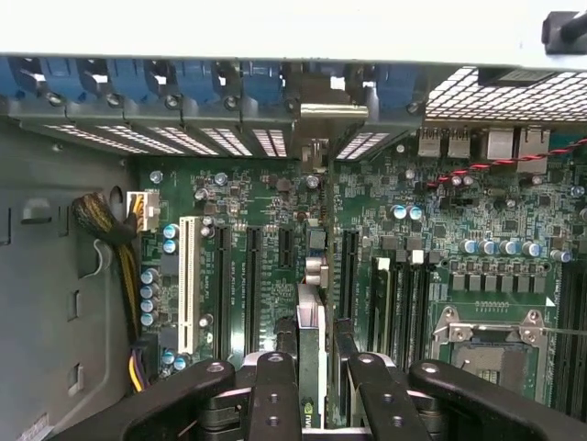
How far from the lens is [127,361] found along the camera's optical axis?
23.7 centimetres

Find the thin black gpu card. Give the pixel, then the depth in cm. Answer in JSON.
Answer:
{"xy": [313, 359], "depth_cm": 13.4}

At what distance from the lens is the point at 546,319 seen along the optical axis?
0.236 m

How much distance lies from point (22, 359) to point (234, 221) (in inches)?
5.04

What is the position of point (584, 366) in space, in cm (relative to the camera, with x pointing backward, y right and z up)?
(-23.7, 19.3, -9.3)

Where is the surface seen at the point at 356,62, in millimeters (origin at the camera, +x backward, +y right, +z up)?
(-82, 14, 37)

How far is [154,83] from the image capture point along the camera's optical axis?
11.6cm

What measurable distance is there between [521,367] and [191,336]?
217mm

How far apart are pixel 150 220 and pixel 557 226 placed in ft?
0.849

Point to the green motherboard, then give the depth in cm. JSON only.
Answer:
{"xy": [440, 248], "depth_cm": 23.4}

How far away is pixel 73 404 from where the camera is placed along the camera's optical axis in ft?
0.597

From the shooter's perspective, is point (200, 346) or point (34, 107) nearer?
point (34, 107)

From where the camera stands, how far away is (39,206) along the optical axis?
0.153m

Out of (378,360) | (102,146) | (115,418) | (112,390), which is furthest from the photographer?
(112,390)

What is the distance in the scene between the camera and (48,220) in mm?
158

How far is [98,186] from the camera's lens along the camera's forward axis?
0.648 ft

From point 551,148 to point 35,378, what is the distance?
0.303m

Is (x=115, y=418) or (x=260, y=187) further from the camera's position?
(x=260, y=187)

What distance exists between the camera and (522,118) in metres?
0.186
